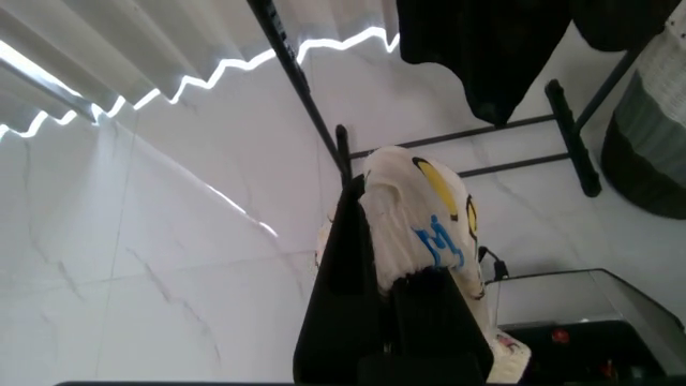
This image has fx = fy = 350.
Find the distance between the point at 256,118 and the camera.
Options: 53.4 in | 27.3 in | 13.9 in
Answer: 53.4 in
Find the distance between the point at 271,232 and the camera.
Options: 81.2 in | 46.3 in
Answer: 46.3 in
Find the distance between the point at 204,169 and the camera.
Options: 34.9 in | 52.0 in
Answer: 52.0 in
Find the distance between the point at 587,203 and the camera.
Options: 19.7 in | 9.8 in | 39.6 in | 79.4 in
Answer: 39.6 in
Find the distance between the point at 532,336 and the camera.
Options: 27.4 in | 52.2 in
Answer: 27.4 in
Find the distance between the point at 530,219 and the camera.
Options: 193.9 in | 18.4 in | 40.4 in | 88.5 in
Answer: 40.4 in
